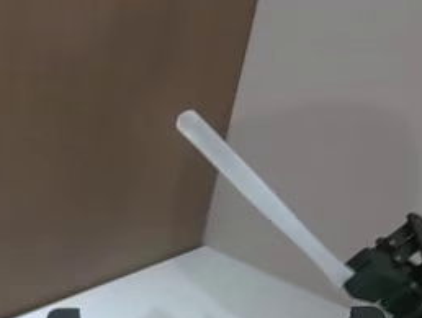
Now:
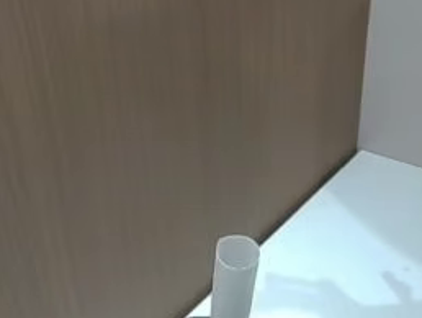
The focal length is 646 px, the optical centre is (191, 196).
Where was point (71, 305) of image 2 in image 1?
out of view
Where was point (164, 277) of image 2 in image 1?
[34, 262]
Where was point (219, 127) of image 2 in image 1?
[103, 159]
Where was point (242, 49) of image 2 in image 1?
[131, 109]
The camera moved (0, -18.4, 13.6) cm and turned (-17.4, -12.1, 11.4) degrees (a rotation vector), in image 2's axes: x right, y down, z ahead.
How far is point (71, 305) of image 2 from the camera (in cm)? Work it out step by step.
Match in image 1: out of view, so can't triangulate
Estimated depth ≈ 44.2 cm
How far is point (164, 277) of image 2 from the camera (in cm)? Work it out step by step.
Match in image 1: (34, 262)
Lens distortion: small
Corrected for the turn = (34, 262) rotated by (17.4, 12.1, -11.4) degrees = (169, 81)
Parallax in y = 81 − 277 = -196 px
Pixels from centre = 81 − 196 = -115 px
Depth = (focal length × move down − pixels from centre × move ahead) ÷ parallax = (646 × (-18.4) − (-115) × 13.6) ÷ (-196) = (-11886.4 − (-1564)) ÷ (-196) = -10322.4 ÷ (-196) = 52.7 cm
